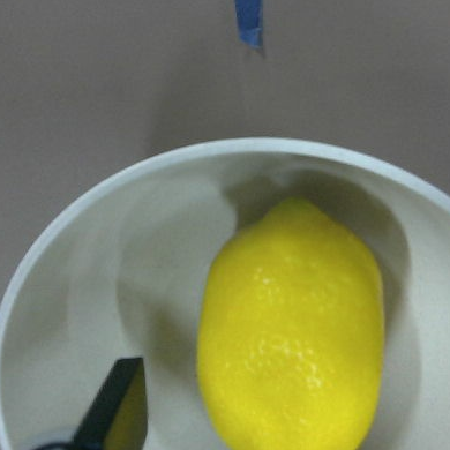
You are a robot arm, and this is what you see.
In the wrist-mounted camera's picture, how far above or below the tool's aim does the lemon appear, in inches? Up: 0.5 in
i need the depth for the lemon
Give it in inches. Approx. 6.0 in
